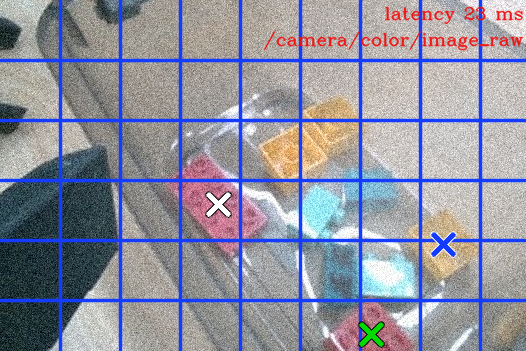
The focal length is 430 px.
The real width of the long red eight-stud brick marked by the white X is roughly three centimetres.
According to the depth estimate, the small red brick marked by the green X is twenty-two centimetres from the camera.
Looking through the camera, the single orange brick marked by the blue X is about twenty-five centimetres away.
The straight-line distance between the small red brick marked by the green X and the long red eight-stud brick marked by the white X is eleven centimetres.
